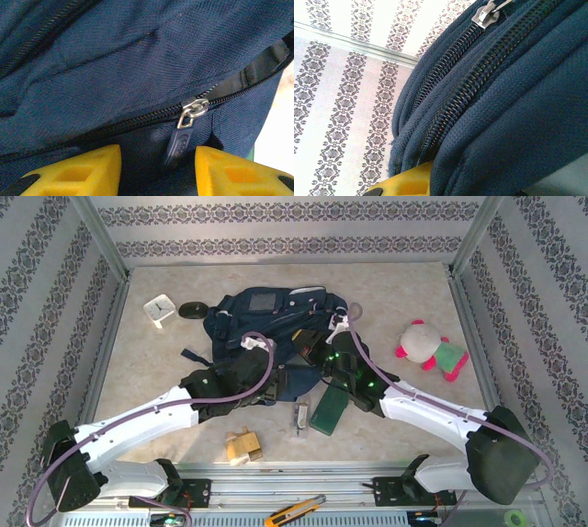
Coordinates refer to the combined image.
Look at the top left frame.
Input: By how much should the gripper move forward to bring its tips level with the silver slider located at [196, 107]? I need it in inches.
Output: 0.2 inches
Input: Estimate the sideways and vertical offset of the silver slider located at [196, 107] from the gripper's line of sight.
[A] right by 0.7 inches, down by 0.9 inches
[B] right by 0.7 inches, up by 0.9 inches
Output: B
